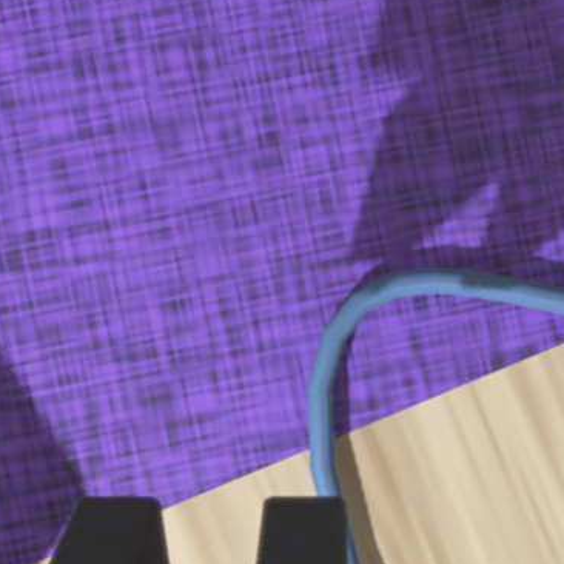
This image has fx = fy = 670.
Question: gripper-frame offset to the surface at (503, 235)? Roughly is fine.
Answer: 59 mm right, then 25 mm up, then 75 mm forward

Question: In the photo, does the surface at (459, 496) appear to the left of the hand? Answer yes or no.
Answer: No

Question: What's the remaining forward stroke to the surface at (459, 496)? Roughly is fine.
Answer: ~45 mm

